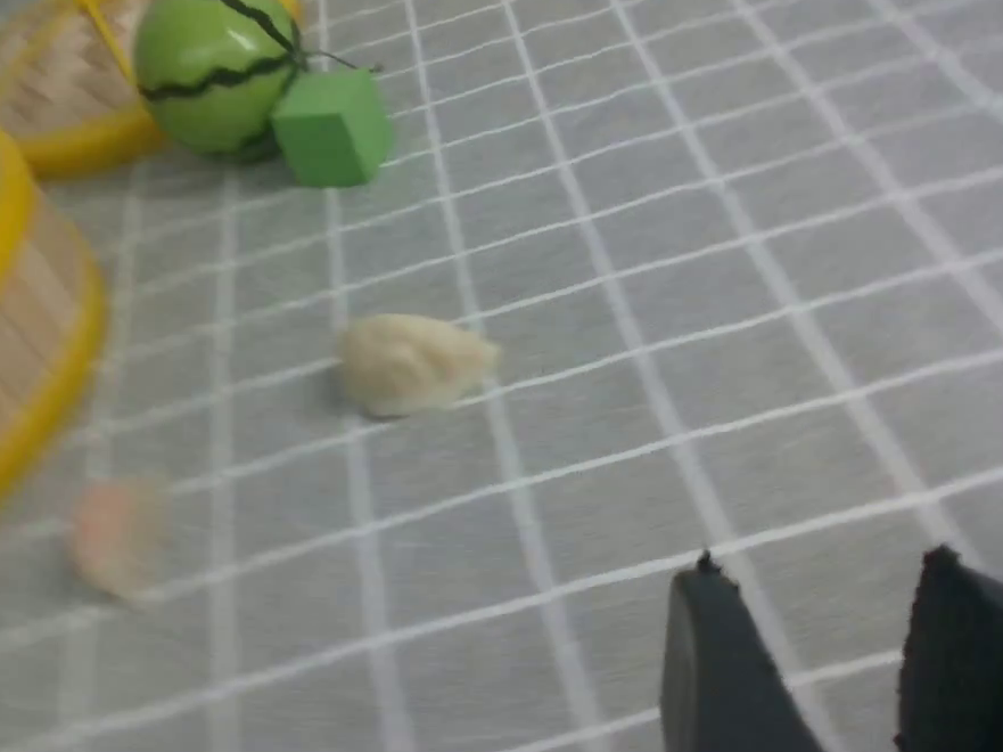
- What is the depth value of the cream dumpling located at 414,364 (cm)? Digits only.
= 32.3
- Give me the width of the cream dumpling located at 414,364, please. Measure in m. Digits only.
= 0.031
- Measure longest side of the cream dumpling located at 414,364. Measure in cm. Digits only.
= 5.2
